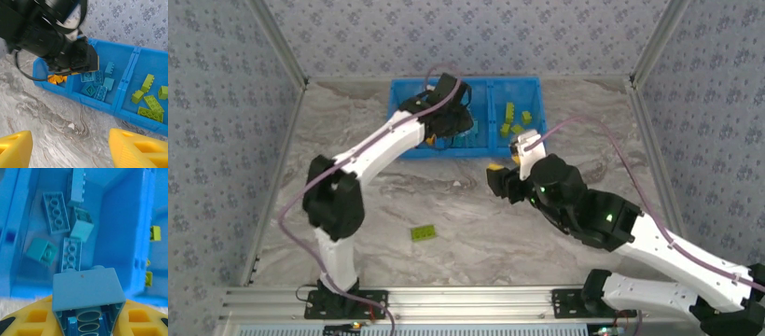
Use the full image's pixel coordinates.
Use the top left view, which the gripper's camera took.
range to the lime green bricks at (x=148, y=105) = 0.420m
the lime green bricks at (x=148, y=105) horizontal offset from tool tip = 0.249m right
